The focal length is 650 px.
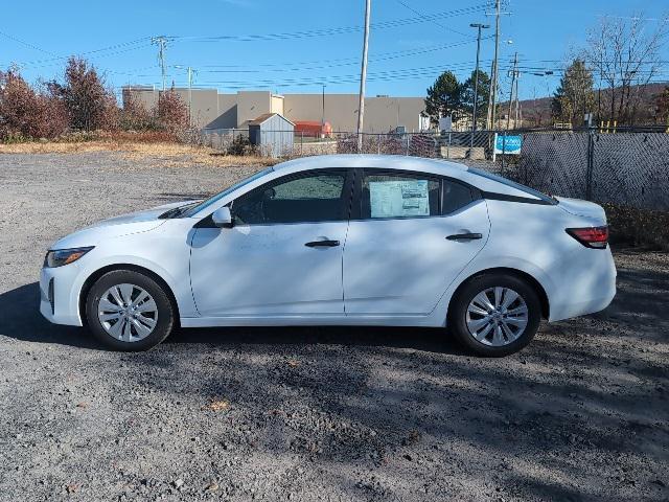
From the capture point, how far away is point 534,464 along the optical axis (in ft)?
11.6

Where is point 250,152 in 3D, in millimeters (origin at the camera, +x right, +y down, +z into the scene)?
(-4631, -5436, 35500)

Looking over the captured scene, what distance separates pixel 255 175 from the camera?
5480 millimetres

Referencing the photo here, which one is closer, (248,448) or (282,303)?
(248,448)

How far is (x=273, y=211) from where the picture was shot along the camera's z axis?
16.9 ft

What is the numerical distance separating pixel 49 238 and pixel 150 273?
5810 millimetres

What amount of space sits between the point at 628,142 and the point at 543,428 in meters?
7.51

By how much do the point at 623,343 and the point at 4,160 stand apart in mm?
30671

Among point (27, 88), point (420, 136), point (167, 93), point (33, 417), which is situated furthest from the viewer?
point (167, 93)

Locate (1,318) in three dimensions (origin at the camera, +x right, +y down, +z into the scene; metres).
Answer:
(-3.15, 0.64, 6.11)

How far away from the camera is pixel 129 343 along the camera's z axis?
5.18 meters

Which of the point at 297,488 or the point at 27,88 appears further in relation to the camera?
the point at 27,88

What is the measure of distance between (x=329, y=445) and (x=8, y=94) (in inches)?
1803

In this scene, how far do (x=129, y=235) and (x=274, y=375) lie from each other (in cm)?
162

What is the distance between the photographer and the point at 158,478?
3.37 metres

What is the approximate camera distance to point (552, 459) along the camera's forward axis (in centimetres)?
360

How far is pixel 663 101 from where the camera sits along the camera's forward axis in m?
27.9

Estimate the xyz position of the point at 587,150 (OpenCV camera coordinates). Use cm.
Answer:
(417, -166, 1061)

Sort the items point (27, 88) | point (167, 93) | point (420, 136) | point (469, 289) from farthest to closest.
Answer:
point (167, 93) > point (27, 88) > point (420, 136) > point (469, 289)

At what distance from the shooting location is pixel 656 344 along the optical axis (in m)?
5.43

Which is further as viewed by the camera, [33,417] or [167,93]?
[167,93]

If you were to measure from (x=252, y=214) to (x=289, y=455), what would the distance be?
2124 millimetres

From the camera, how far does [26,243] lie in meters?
9.81
